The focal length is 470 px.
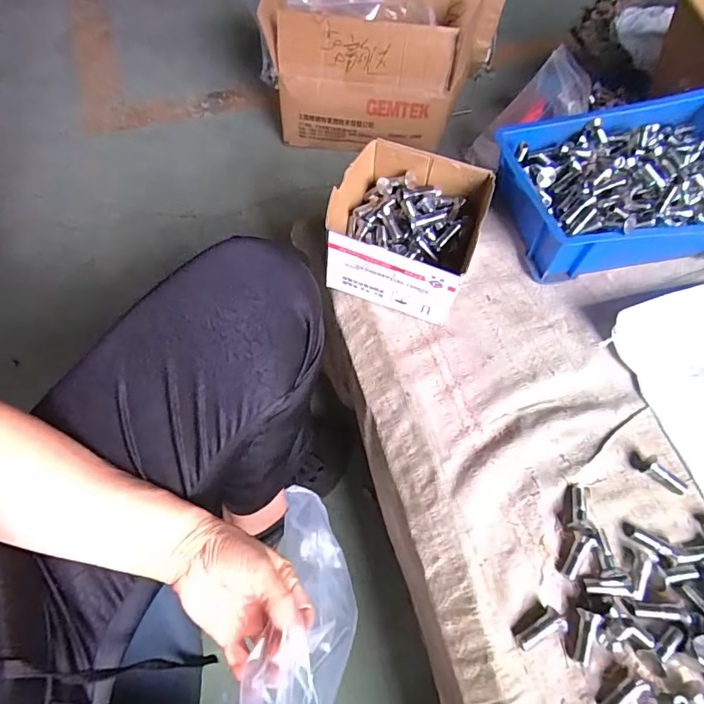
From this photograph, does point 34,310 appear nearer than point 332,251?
No

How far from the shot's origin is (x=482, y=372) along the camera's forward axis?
18.19 inches

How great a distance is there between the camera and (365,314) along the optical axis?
0.483 meters

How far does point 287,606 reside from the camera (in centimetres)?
34.5

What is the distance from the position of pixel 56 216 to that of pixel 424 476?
95.8 cm

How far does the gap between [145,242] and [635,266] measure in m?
0.835

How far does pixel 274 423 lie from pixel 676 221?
0.453 metres

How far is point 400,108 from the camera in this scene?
98.2 centimetres

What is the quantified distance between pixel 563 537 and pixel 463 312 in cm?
22.4

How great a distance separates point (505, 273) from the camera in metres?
0.528

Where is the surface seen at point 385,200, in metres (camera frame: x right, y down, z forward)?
(0.037, -0.166, 0.509)

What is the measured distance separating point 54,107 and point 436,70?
3.018 feet

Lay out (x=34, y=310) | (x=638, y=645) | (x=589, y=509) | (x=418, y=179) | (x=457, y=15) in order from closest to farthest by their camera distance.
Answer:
(x=638, y=645) → (x=589, y=509) → (x=418, y=179) → (x=34, y=310) → (x=457, y=15)

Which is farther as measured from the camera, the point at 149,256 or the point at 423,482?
the point at 149,256

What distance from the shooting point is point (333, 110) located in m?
0.999

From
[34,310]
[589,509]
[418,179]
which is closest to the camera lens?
[589,509]

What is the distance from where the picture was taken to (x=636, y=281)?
525 mm

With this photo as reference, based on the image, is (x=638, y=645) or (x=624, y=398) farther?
(x=624, y=398)

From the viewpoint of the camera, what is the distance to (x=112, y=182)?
1.055 metres

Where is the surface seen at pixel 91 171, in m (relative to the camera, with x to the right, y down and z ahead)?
(-0.595, -0.412, 1.070)

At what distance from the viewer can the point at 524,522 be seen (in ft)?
1.288

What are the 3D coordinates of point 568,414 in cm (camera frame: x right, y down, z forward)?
(20.2, 5.8, 44.2)

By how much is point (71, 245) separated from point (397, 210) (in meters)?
0.735
